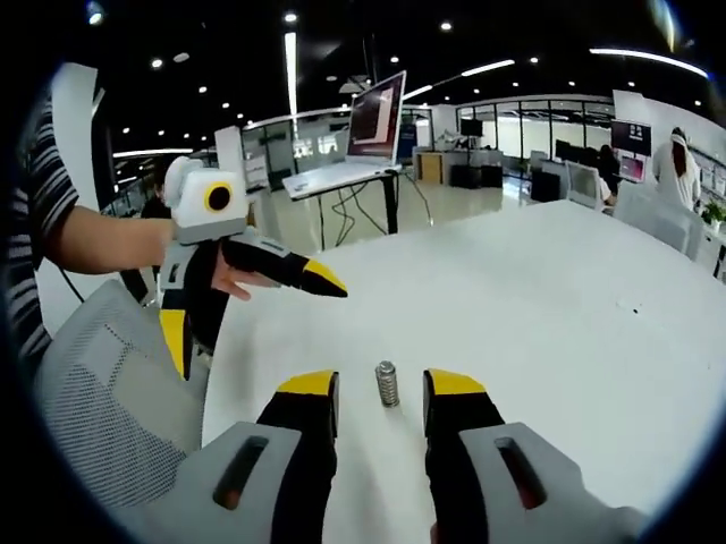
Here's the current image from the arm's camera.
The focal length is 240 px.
The z-distance from the camera to pixel (x=368, y=326) is 30 cm.
In this image, the depth of pixel (x=467, y=362) is roughly 23 cm.
Along the camera's viewing axis, pixel (x=512, y=134) is 409 cm out.
The estimated depth of pixel (x=483, y=147) from the camera is 441 cm.
Pixel (x=349, y=358) appears at a camera distance of 25 cm.
Pixel (x=512, y=134) and pixel (x=531, y=417) are 587 cm apart.
The image puts pixel (x=531, y=417) at a depth of 15 cm.
Relative to the camera, pixel (x=390, y=423) sits at a depth of 18 cm.
